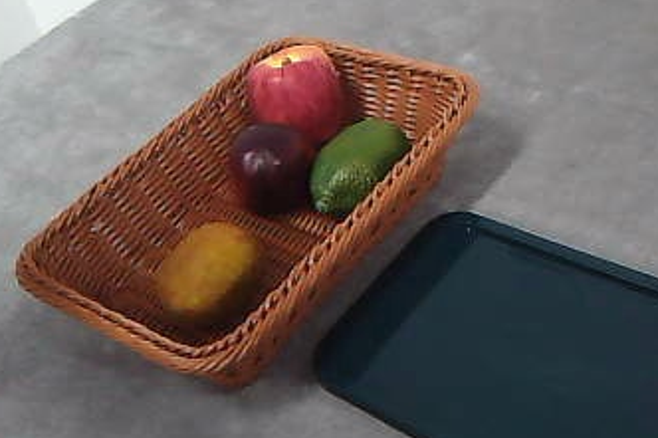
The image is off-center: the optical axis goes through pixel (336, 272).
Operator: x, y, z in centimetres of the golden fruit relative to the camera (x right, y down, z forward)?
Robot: (-7.6, -0.3, 53.1)
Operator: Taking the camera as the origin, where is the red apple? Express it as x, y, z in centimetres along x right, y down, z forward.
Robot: (-2.8, -12.6, 62.0)
